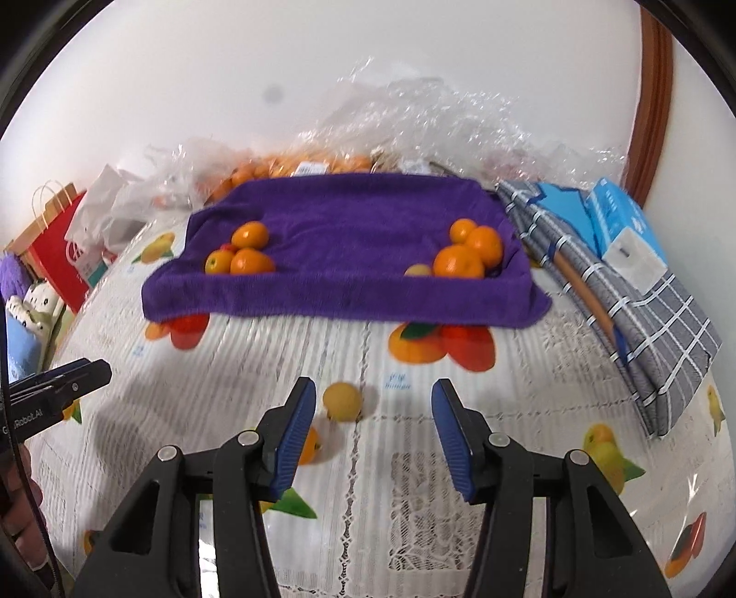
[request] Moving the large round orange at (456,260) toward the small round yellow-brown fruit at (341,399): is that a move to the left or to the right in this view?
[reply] Left
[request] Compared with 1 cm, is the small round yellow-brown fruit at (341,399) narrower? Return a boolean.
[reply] False
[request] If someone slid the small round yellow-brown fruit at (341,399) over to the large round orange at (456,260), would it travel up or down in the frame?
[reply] Up
